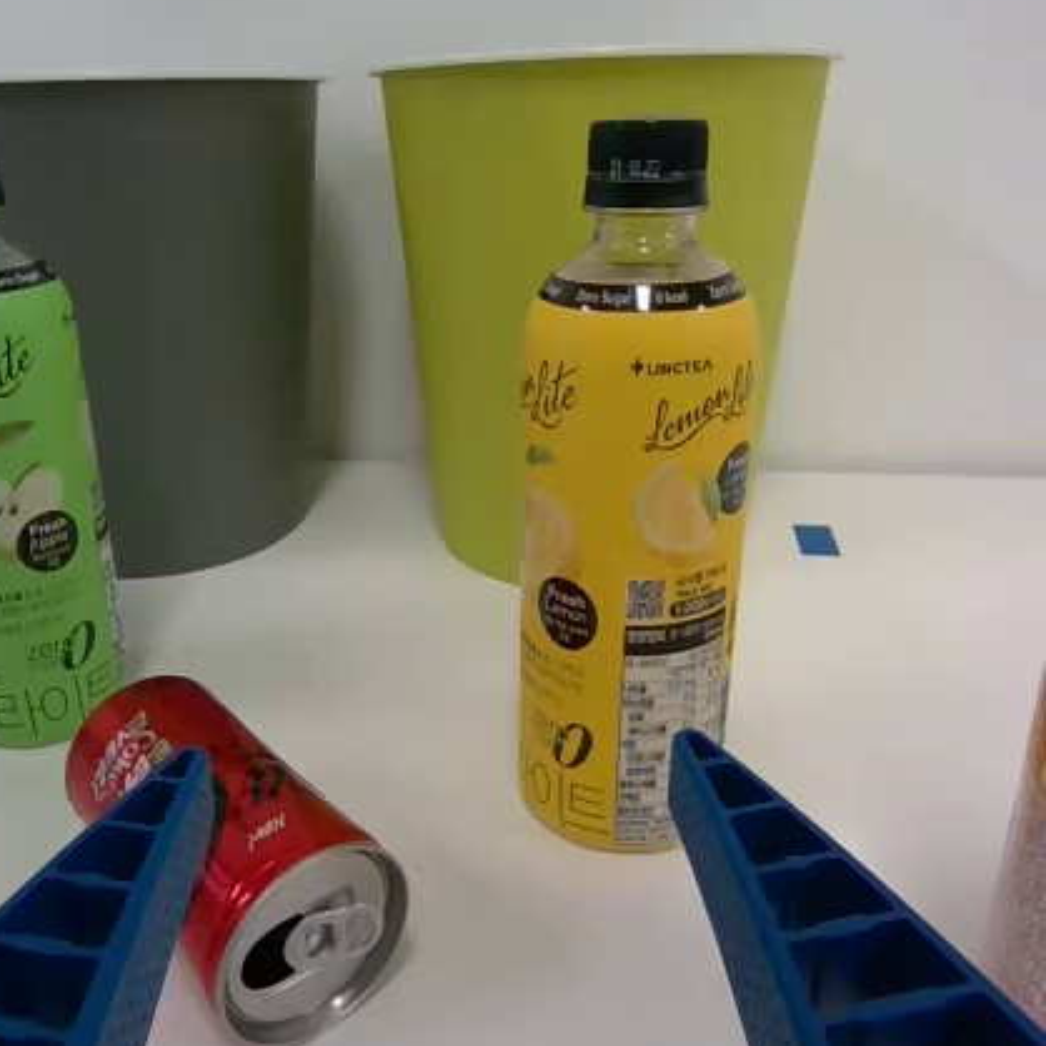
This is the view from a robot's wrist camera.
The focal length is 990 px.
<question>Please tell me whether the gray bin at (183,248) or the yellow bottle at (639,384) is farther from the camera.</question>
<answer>gray bin</answer>
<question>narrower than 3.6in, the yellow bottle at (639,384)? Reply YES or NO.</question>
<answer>YES</answer>
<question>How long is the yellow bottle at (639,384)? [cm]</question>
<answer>20.4</answer>
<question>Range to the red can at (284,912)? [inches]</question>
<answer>8.9</answer>
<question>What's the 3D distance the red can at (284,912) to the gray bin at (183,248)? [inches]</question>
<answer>11.5</answer>
